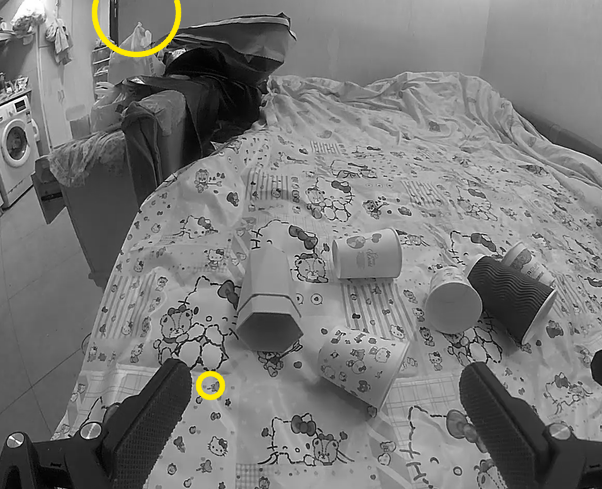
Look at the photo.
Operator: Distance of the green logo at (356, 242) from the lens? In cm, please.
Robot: Roughly 40.0 cm.
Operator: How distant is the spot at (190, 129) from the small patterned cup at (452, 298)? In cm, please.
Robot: Roughly 58.4 cm.
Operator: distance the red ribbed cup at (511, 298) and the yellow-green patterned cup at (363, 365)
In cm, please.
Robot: Roughly 23.0 cm.
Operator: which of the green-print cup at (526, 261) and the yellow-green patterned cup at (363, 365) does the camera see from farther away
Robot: The green-print cup.
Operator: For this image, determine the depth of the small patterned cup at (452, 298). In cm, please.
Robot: Roughly 33.3 cm.
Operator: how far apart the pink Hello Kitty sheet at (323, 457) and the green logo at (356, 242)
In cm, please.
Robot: Roughly 25.8 cm.
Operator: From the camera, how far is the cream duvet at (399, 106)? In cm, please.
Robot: Roughly 133.4 cm.
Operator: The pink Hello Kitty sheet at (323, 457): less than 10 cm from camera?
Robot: Nope.
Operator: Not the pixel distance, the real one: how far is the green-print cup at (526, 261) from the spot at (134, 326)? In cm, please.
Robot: Roughly 53.1 cm.
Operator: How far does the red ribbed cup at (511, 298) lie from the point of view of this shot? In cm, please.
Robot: Roughly 33.1 cm.
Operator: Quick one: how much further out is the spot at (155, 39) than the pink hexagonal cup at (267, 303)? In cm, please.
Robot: Roughly 97.1 cm.
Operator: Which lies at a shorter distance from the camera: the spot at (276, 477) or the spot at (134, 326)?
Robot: The spot at (276, 477).
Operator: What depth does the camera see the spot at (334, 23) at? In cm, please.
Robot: Roughly 134.6 cm.
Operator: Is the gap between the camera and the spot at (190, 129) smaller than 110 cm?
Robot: Yep.
